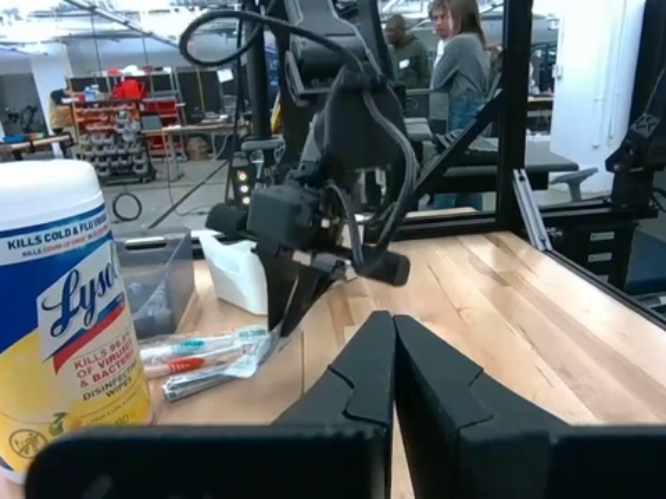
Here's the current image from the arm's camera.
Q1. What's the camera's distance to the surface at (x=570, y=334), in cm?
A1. Roughly 45.0 cm.

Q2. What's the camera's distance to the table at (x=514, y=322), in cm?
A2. Roughly 48.1 cm.

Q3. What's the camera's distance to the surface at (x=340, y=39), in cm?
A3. Roughly 31.8 cm.

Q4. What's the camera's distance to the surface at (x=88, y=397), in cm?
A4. Roughly 28.1 cm.

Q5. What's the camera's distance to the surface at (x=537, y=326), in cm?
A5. Roughly 46.9 cm.

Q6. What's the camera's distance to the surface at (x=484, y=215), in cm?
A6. Roughly 80.1 cm.

